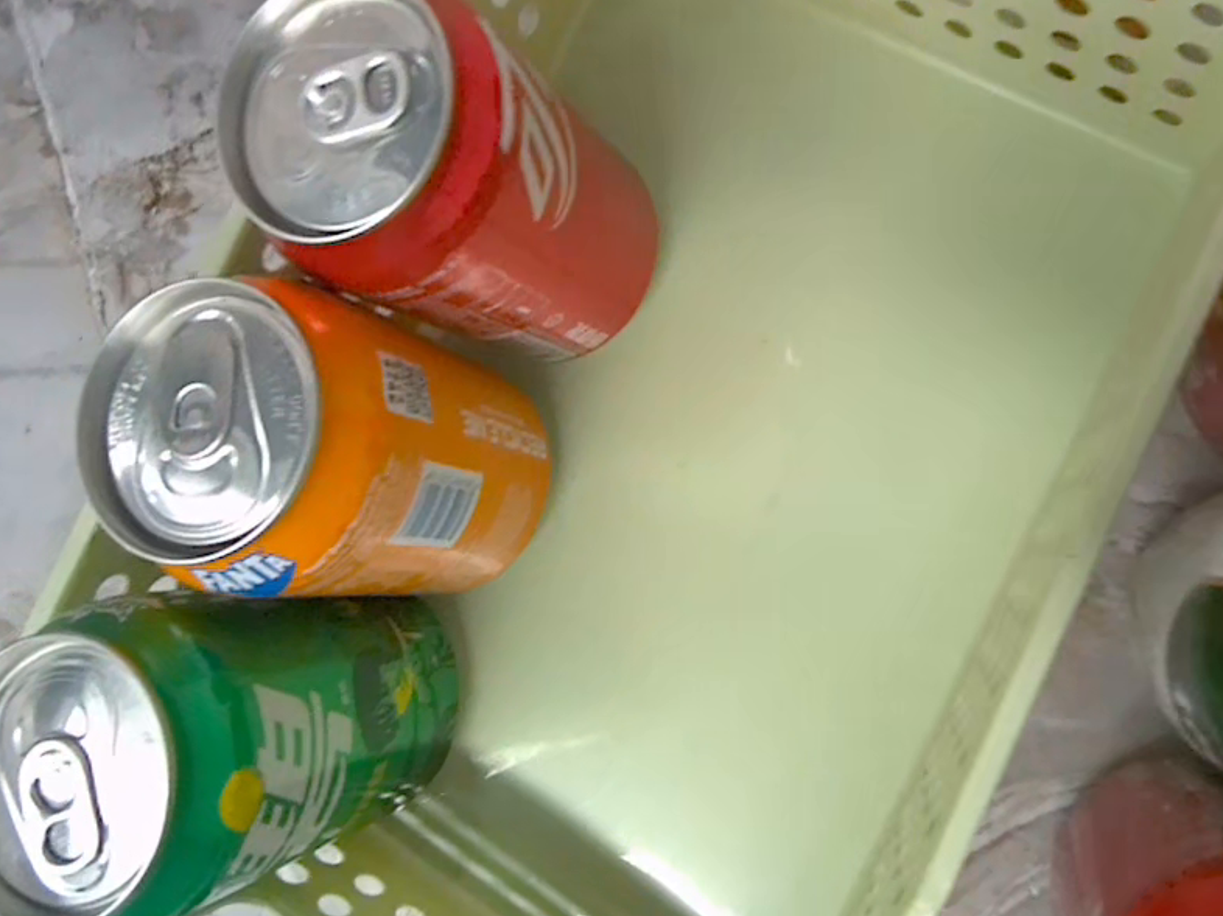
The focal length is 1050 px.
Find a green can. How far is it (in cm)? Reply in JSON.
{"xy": [173, 741], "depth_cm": 20.3}
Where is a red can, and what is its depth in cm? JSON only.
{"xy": [431, 182], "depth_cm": 20.6}
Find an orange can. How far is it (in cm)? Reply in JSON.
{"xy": [297, 448], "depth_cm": 20.4}
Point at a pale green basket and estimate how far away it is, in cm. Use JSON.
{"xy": [951, 157], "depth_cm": 30.0}
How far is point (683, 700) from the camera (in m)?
0.299
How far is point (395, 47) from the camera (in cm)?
21.0
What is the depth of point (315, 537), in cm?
21.1
